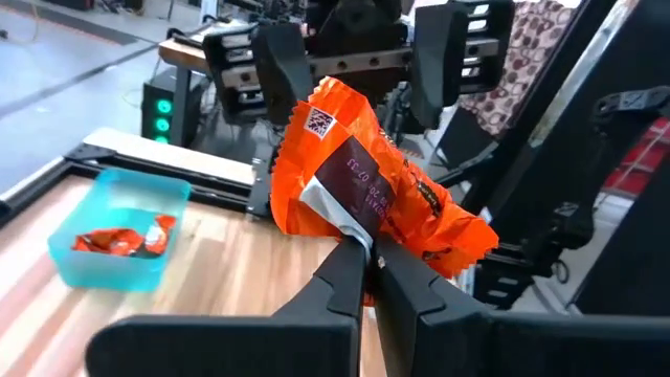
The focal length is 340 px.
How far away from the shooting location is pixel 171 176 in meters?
0.66

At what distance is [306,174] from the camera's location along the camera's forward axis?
3.78 inches

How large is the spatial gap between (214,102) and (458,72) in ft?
9.31

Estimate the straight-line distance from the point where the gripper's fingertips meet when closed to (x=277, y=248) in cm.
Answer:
50.2

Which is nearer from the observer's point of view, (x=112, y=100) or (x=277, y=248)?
(x=277, y=248)

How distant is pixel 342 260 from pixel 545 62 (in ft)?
2.03

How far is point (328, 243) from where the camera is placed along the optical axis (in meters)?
0.65

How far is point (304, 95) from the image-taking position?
0.17 m

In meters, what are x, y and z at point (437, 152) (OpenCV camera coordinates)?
(1.162, -0.455, 3.944)

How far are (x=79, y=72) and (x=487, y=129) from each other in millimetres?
3782

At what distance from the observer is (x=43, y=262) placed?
429mm

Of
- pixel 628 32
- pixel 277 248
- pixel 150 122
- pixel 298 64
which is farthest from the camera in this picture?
pixel 150 122

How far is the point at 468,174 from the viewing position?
63.2cm

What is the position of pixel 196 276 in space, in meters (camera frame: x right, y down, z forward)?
(-0.203, 0.123, 0.486)

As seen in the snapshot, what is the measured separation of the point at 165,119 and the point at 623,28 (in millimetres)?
2504

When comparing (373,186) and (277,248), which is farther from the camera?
(277,248)

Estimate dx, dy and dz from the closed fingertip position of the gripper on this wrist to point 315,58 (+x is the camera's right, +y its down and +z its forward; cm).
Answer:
(-2.4, -10.3, 10.2)

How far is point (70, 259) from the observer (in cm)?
38.8

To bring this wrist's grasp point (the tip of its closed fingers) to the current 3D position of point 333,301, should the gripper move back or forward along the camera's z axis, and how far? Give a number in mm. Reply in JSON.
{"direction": "back", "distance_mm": 46}

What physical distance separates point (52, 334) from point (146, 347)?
1.504ft

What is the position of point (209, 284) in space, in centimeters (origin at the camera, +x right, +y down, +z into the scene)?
(-18.2, 13.3, 48.4)

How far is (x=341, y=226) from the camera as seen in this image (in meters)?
0.09

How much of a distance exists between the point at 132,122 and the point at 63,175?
2.34 metres

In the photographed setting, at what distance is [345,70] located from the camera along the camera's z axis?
214 mm

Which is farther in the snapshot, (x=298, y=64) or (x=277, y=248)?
(x=277, y=248)

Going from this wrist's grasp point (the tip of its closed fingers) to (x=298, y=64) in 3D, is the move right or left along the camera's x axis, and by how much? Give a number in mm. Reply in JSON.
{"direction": "left", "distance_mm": 31}

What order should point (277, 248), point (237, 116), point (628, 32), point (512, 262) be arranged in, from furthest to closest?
point (628, 32) → point (512, 262) → point (277, 248) → point (237, 116)
